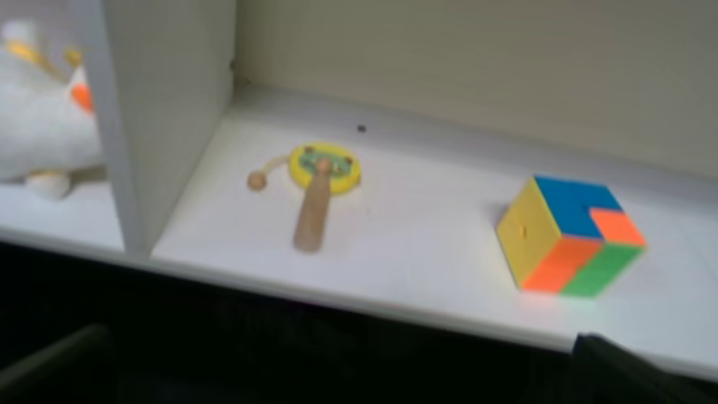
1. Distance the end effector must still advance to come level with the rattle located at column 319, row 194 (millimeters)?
about 172 mm
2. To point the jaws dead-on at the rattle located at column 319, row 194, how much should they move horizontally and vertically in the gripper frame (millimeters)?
left: 3 mm; down: 45 mm
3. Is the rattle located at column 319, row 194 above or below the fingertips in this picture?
above
